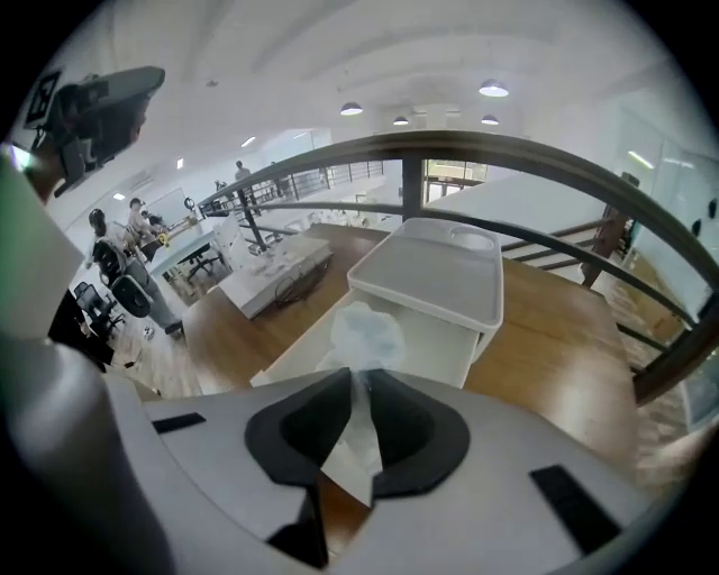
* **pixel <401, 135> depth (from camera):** 37.5 centimeters
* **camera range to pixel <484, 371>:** 18.8 centimeters
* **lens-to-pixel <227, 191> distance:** 121.9 centimeters
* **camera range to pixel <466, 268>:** 21.8 centimeters
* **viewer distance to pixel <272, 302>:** 35.1 centimeters
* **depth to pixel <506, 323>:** 23.2 centimeters
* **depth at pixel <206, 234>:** 102.7 centimeters
